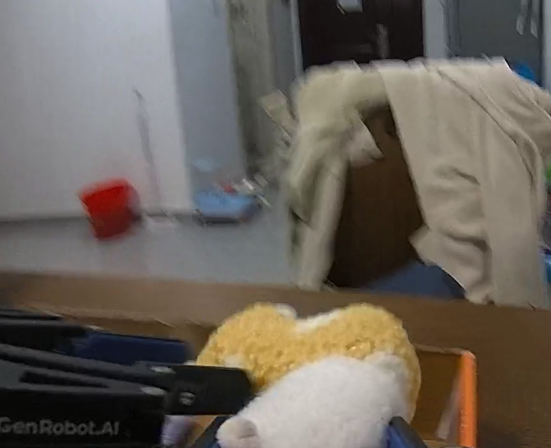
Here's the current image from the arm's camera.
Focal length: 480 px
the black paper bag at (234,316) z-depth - Not in frame
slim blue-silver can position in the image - Not visible
